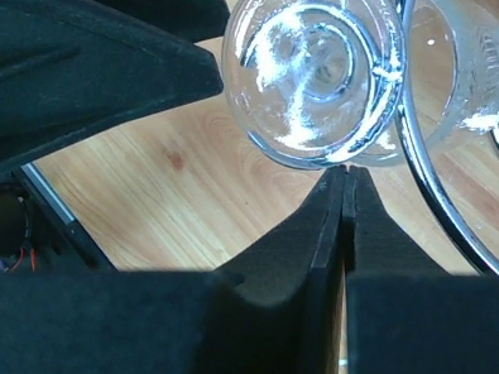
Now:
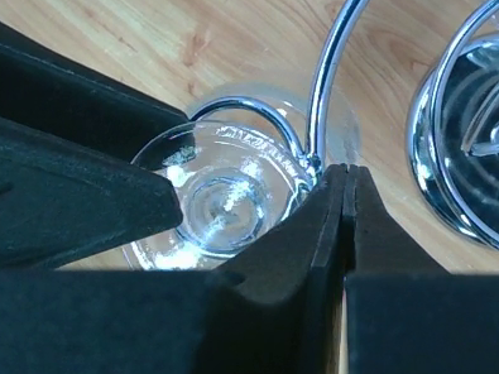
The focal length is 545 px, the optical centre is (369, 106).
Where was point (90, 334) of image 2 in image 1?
on the gripper
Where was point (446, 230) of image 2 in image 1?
out of view
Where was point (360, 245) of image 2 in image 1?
on the gripper
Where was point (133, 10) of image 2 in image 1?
out of view
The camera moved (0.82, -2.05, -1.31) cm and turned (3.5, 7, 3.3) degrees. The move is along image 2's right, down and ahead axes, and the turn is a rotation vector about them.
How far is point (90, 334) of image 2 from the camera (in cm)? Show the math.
Same point in image 1: it moves with the camera, so can't triangulate
Depth by eye ~ 3.1 cm
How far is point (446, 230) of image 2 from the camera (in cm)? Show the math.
Same point in image 1: out of view, so can't triangulate
Depth by eye ~ 37.4 cm
